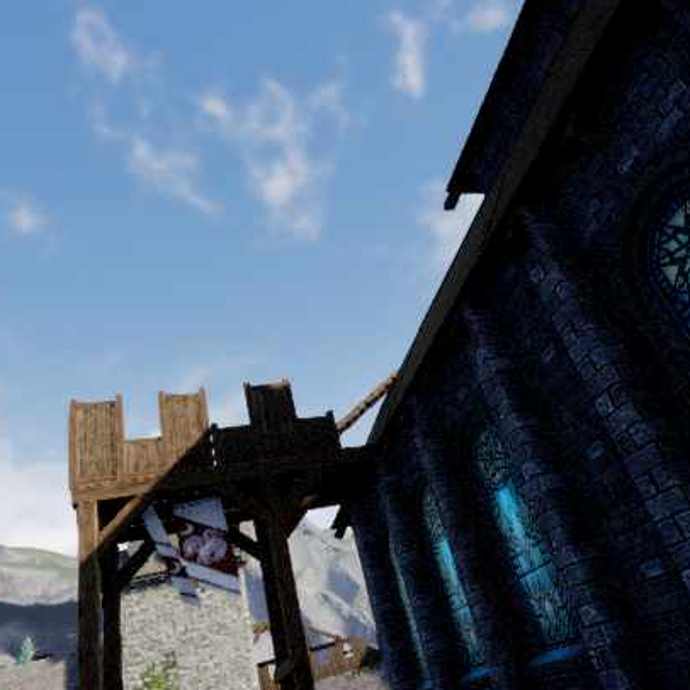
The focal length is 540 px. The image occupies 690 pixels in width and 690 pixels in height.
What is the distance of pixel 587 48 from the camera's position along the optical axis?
251 inches

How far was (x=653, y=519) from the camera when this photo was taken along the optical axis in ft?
17.1

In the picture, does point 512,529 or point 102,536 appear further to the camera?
point 102,536

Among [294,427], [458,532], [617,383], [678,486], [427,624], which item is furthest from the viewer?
[294,427]

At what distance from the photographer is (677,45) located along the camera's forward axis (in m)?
5.33

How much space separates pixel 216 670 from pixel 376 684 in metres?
12.1

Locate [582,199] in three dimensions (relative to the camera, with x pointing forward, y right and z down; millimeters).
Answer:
(6673, 2947, -1768)

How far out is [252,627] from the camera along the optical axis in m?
43.2

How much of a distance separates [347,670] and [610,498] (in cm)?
4239

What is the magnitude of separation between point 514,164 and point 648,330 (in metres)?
4.32

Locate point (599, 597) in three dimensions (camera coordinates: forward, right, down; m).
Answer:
(6.24, 3.15, 3.13)

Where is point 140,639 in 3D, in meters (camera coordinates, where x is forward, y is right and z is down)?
(39.23, -14.80, 21.61)

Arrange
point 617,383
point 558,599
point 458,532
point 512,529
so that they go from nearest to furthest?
point 617,383 < point 558,599 < point 512,529 < point 458,532

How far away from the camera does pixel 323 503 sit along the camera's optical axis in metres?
15.7

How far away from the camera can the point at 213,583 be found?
11553 mm

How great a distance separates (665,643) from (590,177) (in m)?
5.49

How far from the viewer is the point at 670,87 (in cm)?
542

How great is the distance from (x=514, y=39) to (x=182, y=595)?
13841 mm

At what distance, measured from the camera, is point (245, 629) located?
1603 inches

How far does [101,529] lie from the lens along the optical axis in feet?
40.8

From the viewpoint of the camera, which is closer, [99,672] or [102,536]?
[99,672]

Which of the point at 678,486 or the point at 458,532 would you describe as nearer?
the point at 678,486

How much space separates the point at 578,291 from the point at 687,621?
386cm
